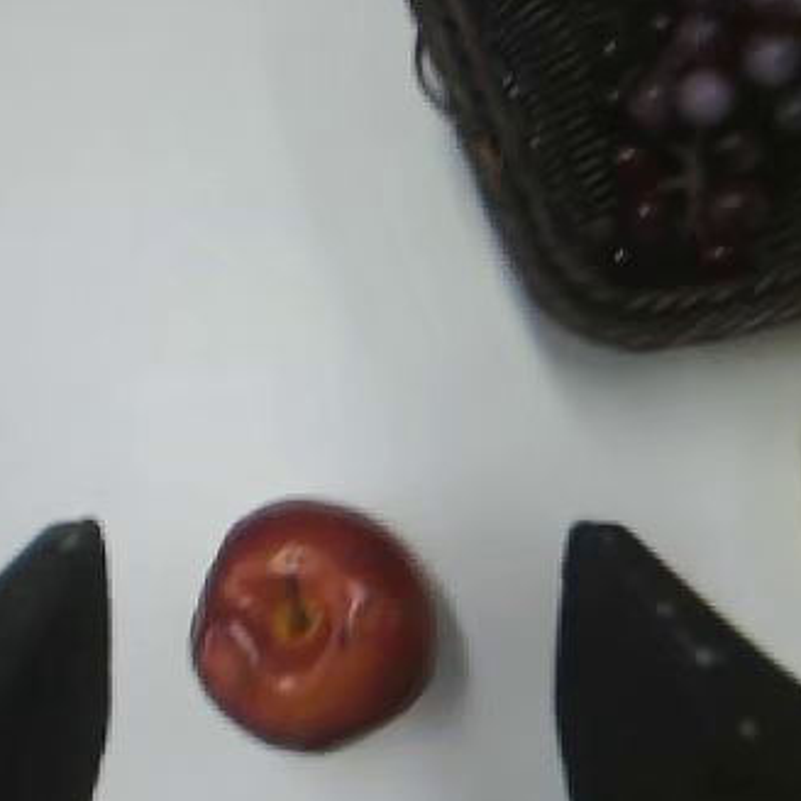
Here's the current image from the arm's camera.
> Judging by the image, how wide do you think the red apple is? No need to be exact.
0.07 m.
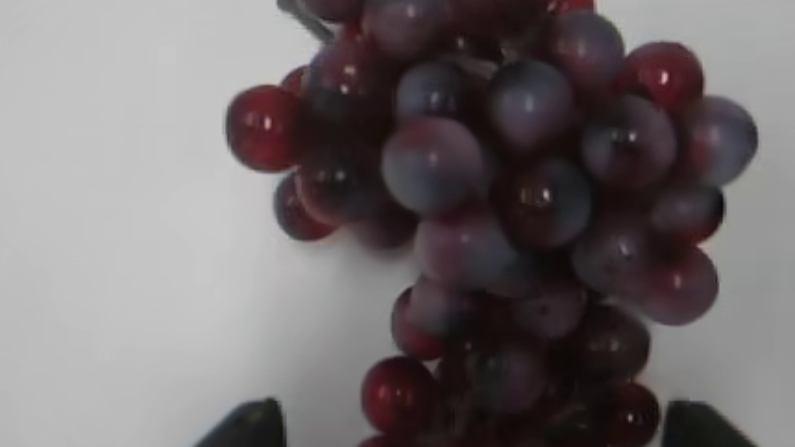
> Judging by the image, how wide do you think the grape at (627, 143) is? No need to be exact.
0.02 m.
